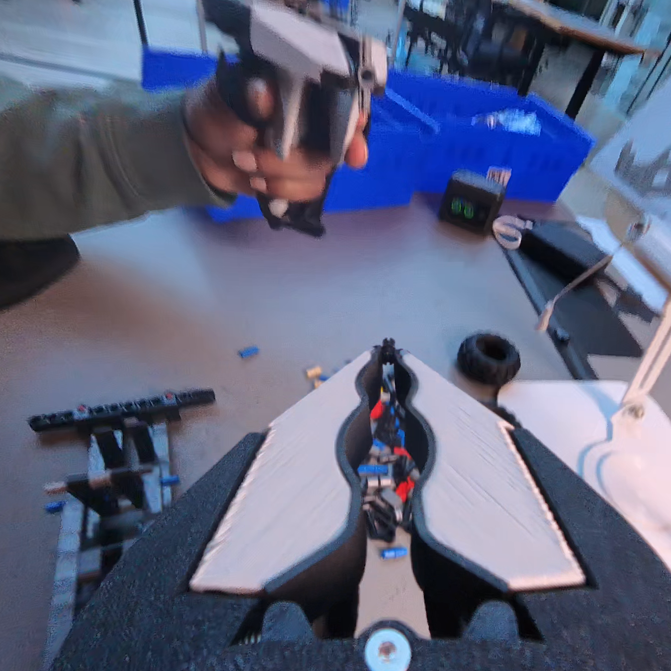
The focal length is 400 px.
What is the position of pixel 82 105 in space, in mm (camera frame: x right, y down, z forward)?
(-167, -150, 331)

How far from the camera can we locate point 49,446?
0.267m

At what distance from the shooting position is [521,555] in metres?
0.059

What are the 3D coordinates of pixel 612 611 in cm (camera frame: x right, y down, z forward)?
(4.1, 4.1, 4.9)

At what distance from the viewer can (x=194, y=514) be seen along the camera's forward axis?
2.95 inches

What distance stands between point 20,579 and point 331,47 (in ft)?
0.930

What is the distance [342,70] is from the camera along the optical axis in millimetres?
172

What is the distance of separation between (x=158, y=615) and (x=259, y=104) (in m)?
0.236

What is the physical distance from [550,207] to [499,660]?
75.6 cm

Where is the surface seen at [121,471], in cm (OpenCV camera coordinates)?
(-9.6, 6.4, 19.3)

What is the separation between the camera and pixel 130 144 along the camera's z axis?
0.328 metres

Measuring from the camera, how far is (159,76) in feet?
1.831

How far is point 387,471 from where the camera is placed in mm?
265

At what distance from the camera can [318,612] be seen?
68 millimetres

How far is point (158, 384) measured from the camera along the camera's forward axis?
31.1 cm
